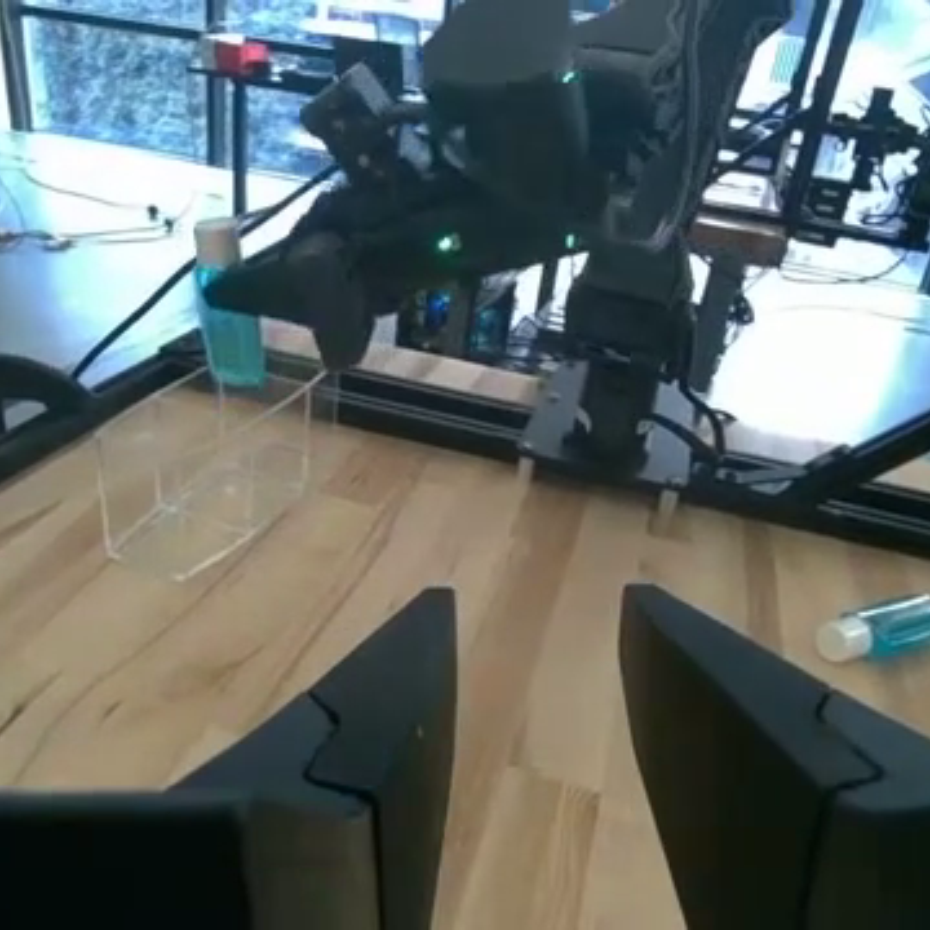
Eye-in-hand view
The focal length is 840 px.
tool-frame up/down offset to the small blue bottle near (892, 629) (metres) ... 0.19 down
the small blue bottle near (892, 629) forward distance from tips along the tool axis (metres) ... 0.32
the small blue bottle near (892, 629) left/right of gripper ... right
